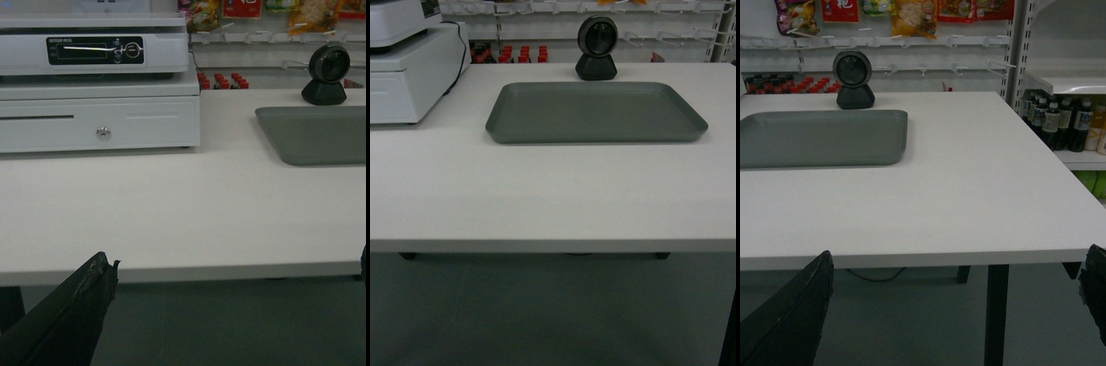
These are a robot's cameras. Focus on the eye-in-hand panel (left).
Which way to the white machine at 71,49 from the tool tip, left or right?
Left.
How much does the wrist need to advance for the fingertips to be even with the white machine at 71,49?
Around 15.8 inches.
